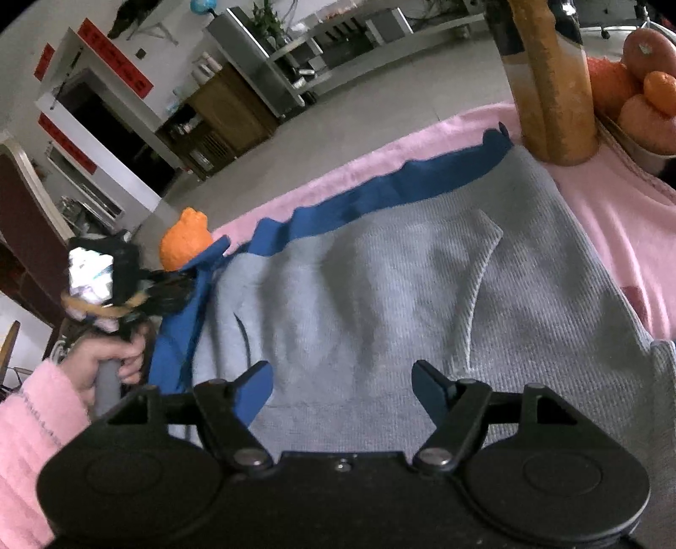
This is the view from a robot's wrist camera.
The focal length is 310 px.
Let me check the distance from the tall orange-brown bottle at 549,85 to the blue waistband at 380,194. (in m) Looks like 0.216 metres.
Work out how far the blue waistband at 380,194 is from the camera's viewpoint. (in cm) I'd say 33.3 centimetres.
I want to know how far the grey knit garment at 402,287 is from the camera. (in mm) Roughly 244 millimetres.
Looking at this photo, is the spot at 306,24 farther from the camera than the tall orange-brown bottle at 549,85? Yes
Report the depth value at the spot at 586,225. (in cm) Roughly 20.1 centimetres.
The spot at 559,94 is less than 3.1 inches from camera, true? No
